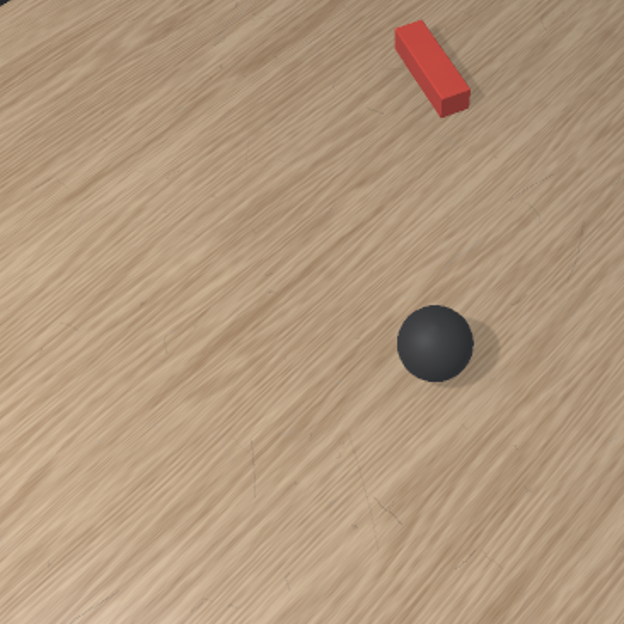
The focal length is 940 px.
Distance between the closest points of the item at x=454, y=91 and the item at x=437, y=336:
151 mm
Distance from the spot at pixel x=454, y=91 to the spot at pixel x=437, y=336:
185 mm
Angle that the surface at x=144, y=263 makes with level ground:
0°
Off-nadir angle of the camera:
30°
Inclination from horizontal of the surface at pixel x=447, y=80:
0°
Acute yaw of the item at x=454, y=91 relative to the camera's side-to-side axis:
67°
